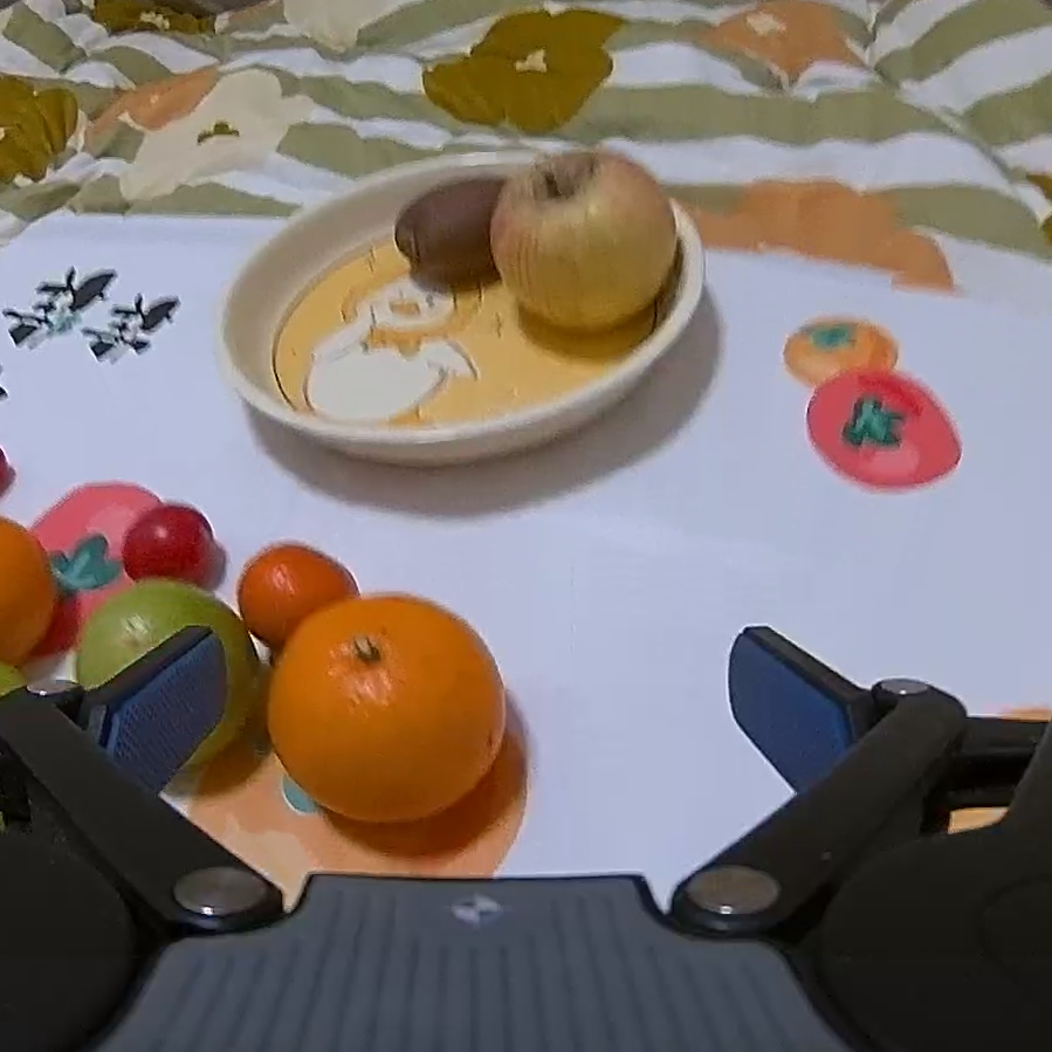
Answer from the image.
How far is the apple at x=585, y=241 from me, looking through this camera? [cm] Roughly 30.4 cm
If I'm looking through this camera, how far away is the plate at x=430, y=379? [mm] Roughly 340 mm
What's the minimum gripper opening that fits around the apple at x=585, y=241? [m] Roughly 0.069 m
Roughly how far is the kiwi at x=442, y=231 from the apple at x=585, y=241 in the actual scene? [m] Roughly 0.082 m
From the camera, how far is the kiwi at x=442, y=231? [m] Roughly 0.364 m
